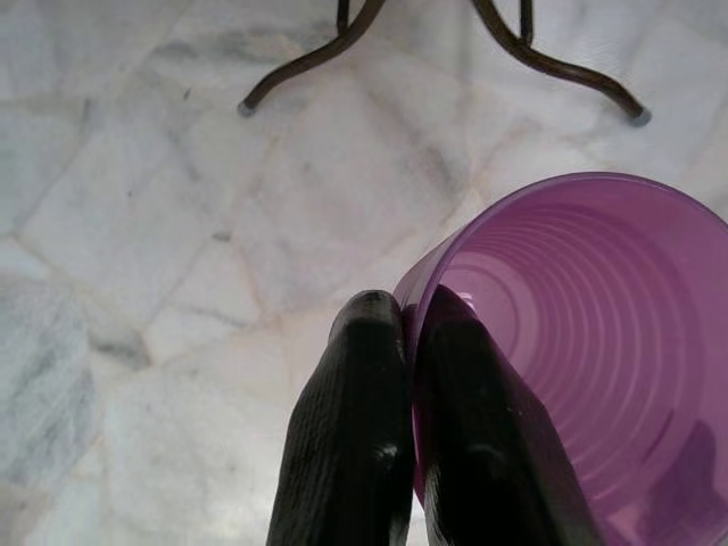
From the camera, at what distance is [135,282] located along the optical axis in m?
0.795

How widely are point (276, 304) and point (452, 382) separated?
703 millimetres

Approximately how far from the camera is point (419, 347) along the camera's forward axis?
72 mm

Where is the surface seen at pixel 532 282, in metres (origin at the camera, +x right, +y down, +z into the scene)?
(0.050, 0.003, 0.138)

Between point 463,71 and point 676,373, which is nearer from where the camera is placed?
point 676,373

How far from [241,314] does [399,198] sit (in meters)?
0.321

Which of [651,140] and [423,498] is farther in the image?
[651,140]

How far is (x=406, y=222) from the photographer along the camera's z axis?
2.428ft

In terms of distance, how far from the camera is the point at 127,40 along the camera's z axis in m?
0.886

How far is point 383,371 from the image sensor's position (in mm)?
63

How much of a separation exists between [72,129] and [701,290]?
40.50 inches

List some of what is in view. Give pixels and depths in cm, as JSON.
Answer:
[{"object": "purple plastic cup", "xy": [580, 341], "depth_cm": 13.4}]

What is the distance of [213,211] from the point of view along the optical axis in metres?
0.800

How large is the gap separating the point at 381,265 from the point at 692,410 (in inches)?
24.69

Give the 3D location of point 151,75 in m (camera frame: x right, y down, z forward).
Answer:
(-0.406, -0.372, 0.866)

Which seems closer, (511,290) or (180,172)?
(511,290)

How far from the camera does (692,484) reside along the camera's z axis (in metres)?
0.102

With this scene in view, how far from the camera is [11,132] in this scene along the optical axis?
0.880 metres
